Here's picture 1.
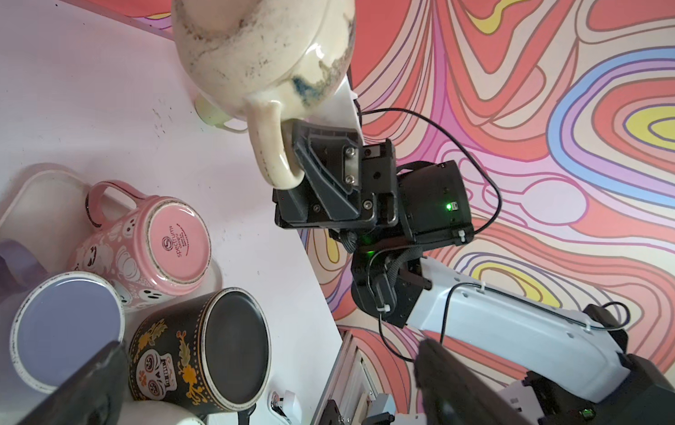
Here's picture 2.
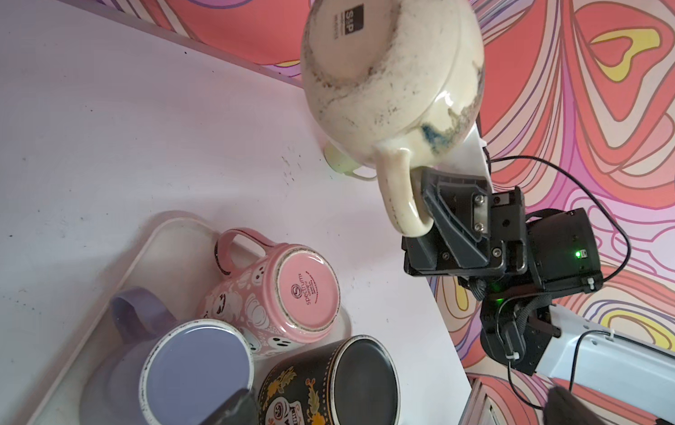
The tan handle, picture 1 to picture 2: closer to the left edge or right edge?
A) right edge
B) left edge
A)
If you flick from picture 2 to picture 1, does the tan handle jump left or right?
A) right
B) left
B)
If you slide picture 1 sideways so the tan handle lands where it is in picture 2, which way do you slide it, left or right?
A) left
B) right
B)
